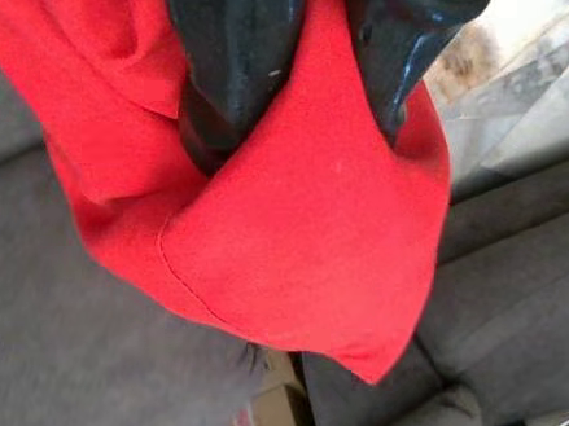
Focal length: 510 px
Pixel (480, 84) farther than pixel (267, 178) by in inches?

36.0 inches

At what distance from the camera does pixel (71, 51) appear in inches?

3.6 inches

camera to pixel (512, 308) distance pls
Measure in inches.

35.3 inches

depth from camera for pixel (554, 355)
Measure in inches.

35.5 inches

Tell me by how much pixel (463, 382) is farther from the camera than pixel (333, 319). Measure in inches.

31.6 inches

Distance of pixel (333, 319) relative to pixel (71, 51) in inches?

2.7 inches

